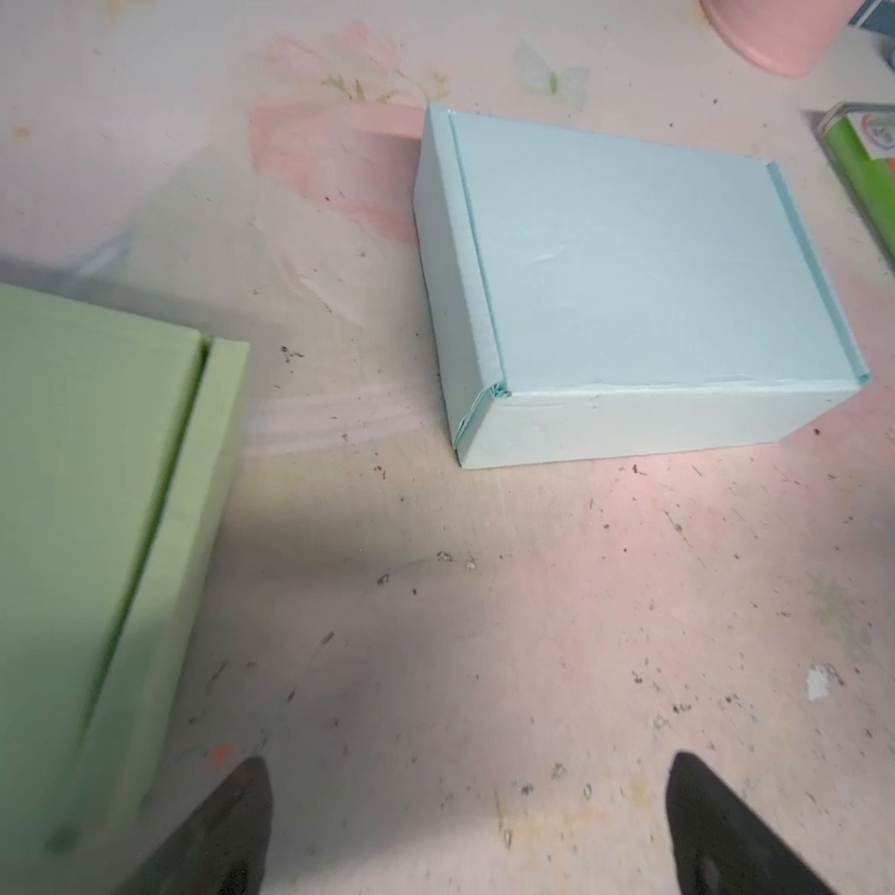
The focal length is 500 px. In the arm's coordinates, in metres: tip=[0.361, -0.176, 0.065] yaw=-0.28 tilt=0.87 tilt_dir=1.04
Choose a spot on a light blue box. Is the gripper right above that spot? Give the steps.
Light blue box: at (641, 321)
Spot straight below the gripper: (403, 752)
Gap right in the picture ≈ 0.066 m
Gap up in the picture ≈ 0.120 m
Picture right, in the arm's axes = (cos(yaw), sin(yaw)) = (cos(-0.28), sin(-0.28)) = (0.961, -0.276)
Picture up, in the arm's axes = (-sin(yaw), cos(yaw)) = (0.276, 0.961)
Move = gap right × picture right + gap up × picture up = 0.066 × (0.961, -0.276) + 0.120 × (0.276, 0.961) = (0.097, 0.097) m
Goal = tip + move = (0.361, -0.176) + (0.097, 0.097) = (0.458, -0.079) m
Length of the move = √(0.097² + 0.097²) = 0.137 m
Lined up (within 0.02 m)? 0.137 ≥ 0.02, so no
